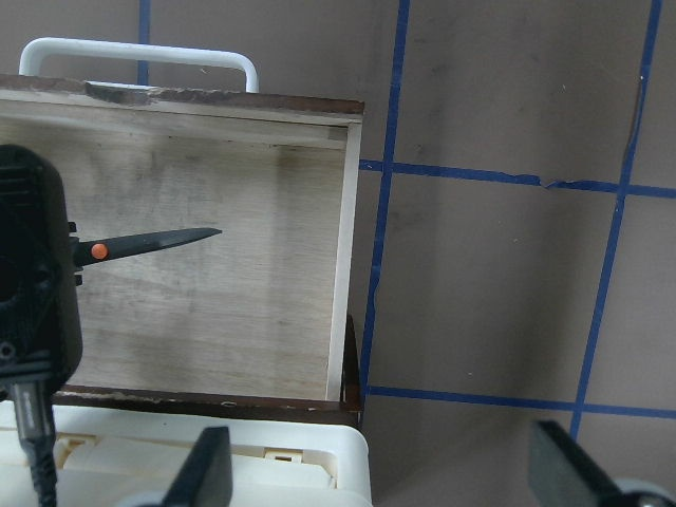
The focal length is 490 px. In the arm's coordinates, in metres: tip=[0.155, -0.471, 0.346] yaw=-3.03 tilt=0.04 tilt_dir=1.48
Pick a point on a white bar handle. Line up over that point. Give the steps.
White bar handle: pixel (45, 47)
Going straight down, the gripper lands at: (355, 266)
Offset right in the picture ≈ -0.218 m
Offset up in the picture ≈ 0.182 m
Picture right, in the arm's axes = (cos(yaw), sin(yaw)) = (cos(-3.03), sin(-3.03)) = (-0.994, -0.111)
Picture up, in the arm's axes = (-sin(yaw), cos(yaw)) = (0.111, -0.994)
Move = offset right × picture right + offset up × picture up = -0.218 × (-0.994, -0.111) + 0.182 × (0.111, -0.994) = (0.237, -0.157) m
Goal = tip + move = (0.155, -0.471) + (0.237, -0.157) = (0.392, -0.628) m
Length of the move = √(0.237² + (-0.157)²) = 0.284 m
Lined up to begin with (within 0.02 m)? 0.284 ≥ 0.02, so no
